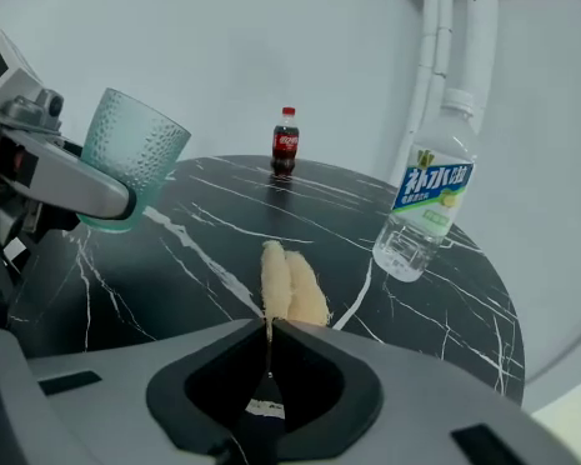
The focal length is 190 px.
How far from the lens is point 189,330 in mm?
121

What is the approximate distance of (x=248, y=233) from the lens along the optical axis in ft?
0.778

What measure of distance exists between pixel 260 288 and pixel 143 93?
90.7cm

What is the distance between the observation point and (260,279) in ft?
0.582

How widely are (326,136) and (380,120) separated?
28.2cm

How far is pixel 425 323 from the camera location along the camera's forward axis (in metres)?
0.157

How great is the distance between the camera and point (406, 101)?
72.2cm

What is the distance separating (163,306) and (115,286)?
0.059 metres

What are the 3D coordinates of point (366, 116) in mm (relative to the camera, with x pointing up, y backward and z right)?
(524, -763, 360)

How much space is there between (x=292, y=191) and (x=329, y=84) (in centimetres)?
62.7

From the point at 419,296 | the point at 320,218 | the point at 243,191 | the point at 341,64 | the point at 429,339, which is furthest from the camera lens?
the point at 341,64

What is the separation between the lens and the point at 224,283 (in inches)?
6.54

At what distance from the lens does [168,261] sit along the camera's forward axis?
0.172 m

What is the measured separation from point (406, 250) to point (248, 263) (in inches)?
6.62

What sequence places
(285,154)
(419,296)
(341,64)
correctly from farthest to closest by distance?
(341,64) > (285,154) > (419,296)

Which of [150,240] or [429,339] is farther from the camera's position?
[150,240]

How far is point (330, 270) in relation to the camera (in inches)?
8.01

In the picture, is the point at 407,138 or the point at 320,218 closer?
the point at 320,218

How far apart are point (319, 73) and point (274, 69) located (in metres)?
0.185

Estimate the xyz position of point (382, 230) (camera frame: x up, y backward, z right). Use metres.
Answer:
(0.002, -0.213, 0.109)

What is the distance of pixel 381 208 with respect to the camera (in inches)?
14.84

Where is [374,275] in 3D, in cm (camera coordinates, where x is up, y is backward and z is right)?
(-4.9, -20.6, 9.5)

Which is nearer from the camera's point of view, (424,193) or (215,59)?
(424,193)
